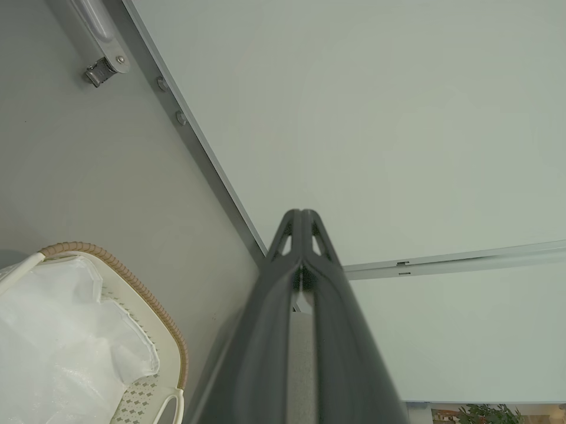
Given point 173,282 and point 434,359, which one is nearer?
point 173,282

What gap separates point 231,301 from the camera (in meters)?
0.849

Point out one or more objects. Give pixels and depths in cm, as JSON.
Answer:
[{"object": "basket", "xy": [151, 381], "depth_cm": 45.6}]

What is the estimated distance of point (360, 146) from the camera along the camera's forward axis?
25.59 inches

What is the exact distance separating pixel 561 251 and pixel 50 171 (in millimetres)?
1157

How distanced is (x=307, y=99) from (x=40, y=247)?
541mm

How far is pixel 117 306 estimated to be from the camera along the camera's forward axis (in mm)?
425

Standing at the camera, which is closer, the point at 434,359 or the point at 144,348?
the point at 144,348

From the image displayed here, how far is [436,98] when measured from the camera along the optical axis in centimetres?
55.3

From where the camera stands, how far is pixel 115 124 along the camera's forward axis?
582 millimetres

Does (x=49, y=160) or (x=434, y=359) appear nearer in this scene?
(x=49, y=160)

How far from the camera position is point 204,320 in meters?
0.735

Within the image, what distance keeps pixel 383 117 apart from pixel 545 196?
1.424 ft

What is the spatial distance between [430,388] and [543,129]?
124.0 centimetres

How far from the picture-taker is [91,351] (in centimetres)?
42.8

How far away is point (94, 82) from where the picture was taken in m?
0.503

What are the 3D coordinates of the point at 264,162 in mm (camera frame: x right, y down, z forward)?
(-45, -126, 728)

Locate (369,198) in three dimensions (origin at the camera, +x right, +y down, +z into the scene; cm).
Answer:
(22.4, -3.5, 73.5)
